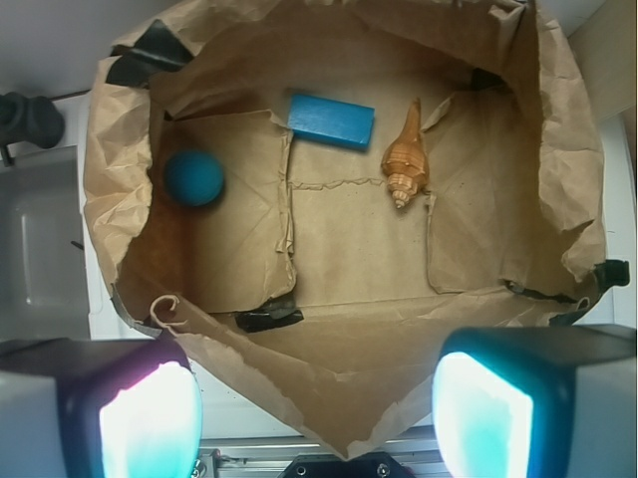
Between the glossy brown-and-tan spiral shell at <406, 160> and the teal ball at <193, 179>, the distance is 15 cm.
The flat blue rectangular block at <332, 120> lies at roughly 24 cm from the camera.
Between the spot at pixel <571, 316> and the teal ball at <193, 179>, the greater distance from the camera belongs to the teal ball at <193, 179>.
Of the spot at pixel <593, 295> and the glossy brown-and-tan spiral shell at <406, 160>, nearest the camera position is the spot at pixel <593, 295>.
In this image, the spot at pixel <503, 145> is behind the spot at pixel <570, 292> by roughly 10 cm.
